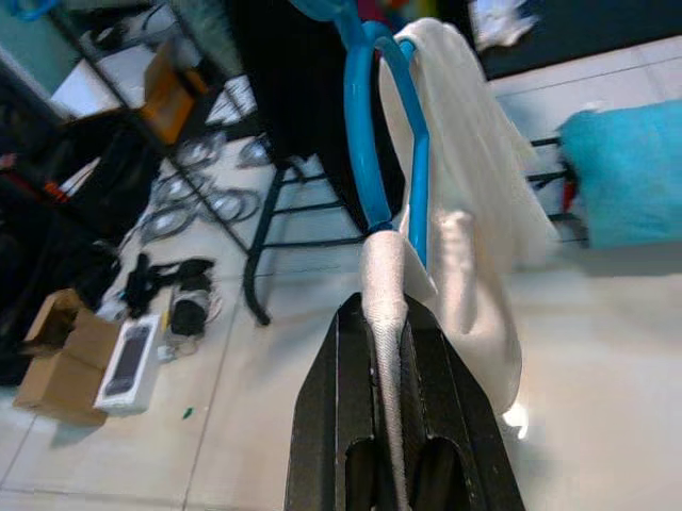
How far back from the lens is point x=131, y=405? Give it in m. 1.004 m.
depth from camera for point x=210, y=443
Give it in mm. 932 mm.
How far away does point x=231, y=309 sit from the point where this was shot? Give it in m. 1.108 m.
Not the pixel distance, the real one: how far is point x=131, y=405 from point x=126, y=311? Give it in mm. 274 mm.
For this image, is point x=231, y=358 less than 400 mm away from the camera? No.
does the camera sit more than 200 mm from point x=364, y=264 No.
